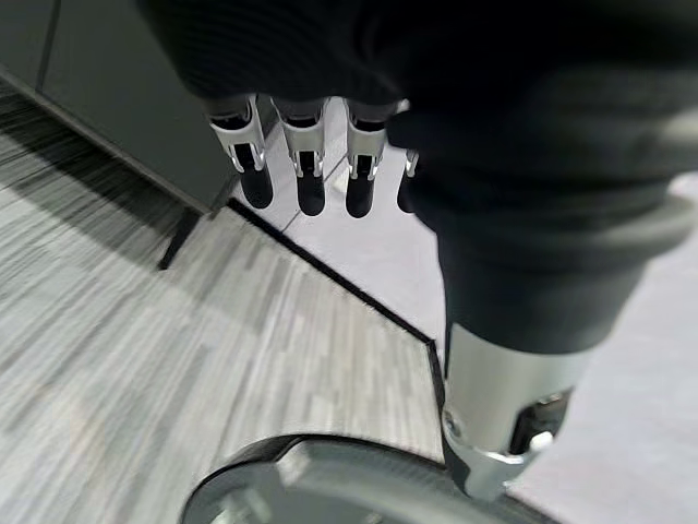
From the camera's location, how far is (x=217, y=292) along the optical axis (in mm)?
824

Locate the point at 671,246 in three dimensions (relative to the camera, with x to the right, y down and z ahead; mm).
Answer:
(57, -6, 61)

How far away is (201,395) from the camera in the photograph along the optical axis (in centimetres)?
65.3

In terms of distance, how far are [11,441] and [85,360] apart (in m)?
0.140

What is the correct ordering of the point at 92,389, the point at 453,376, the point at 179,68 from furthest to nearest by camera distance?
the point at 92,389 → the point at 453,376 → the point at 179,68

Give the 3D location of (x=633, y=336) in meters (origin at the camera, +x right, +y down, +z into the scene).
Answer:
(0.750, 0.148, 0.922)

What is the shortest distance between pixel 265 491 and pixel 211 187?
534mm

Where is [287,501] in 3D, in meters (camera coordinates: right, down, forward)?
(-0.051, 0.166, 0.258)

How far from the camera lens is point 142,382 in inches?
23.55

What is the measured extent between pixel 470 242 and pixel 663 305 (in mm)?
1167

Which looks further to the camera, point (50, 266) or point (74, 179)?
point (74, 179)

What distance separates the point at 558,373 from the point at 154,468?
2.128 ft

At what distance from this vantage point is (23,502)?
0.421 metres

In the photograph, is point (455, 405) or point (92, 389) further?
point (92, 389)

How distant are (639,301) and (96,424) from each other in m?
1.280

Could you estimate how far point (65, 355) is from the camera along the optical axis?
54.5 centimetres

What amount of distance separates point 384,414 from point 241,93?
38.68 inches

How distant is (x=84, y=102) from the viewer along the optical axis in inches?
21.08

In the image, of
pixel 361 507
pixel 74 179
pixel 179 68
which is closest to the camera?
pixel 179 68

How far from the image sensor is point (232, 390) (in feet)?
2.312

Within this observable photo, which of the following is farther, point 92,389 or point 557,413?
point 92,389

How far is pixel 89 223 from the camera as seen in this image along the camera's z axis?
2.342 feet

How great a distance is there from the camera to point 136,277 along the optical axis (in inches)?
28.00
